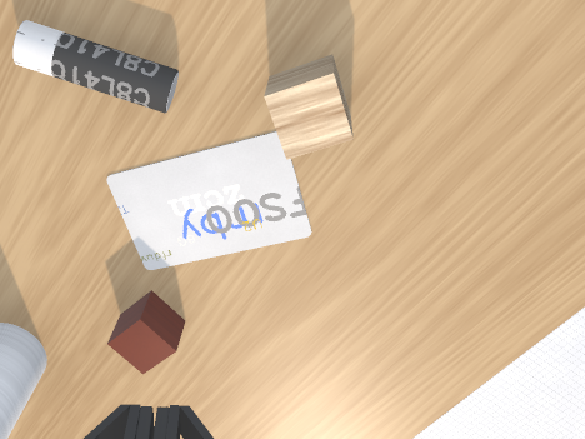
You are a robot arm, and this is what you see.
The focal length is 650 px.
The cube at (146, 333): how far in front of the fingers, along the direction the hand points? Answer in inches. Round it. Looks like 7 in.
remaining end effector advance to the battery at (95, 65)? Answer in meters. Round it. About 0.18 m along the axis.
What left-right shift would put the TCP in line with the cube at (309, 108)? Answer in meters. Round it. Roughly 0.04 m to the right.
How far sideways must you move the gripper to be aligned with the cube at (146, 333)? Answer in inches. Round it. I'd say 1 in to the left.
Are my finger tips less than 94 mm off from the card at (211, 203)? Nope.
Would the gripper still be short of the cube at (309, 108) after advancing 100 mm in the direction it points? Yep.
